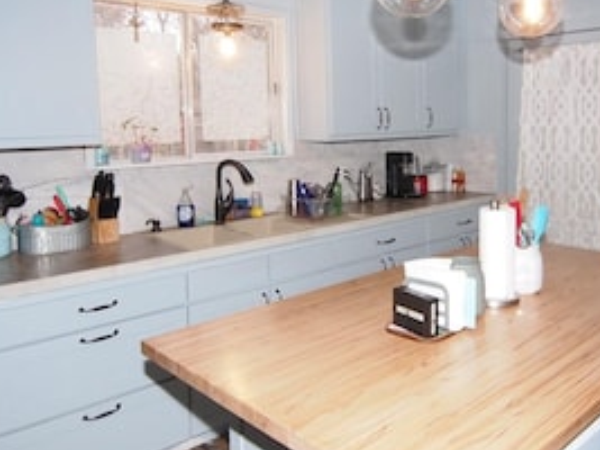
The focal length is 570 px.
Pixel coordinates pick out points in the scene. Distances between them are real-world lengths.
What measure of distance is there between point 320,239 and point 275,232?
26 cm

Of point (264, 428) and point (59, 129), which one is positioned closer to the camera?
point (264, 428)

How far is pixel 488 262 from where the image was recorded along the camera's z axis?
5.42ft

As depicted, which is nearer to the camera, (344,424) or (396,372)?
(344,424)

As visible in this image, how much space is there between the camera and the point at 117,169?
306 cm

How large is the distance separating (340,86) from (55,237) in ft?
5.86

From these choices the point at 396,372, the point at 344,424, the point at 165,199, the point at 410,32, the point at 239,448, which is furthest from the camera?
the point at 410,32

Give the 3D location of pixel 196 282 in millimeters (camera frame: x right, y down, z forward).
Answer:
(-429, 233, 2656)

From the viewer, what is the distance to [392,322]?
1.57 metres

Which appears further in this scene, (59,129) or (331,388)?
(59,129)

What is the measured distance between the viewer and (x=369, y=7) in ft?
11.6

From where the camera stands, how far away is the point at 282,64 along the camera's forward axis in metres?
3.57

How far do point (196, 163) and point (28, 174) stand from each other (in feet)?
2.75

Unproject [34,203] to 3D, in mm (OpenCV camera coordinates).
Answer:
(-1194, -124, 2848)

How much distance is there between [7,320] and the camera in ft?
7.34

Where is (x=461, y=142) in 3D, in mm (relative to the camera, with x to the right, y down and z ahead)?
(1282, -652, 4264)

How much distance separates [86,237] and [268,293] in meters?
0.87

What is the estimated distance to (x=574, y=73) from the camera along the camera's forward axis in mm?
3444

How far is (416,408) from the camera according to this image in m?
1.14

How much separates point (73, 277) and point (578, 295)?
71.7 inches

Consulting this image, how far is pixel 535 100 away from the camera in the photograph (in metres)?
3.71

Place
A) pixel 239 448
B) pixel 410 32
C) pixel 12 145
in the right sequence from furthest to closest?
pixel 410 32 > pixel 12 145 > pixel 239 448

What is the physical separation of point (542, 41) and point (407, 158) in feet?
4.02
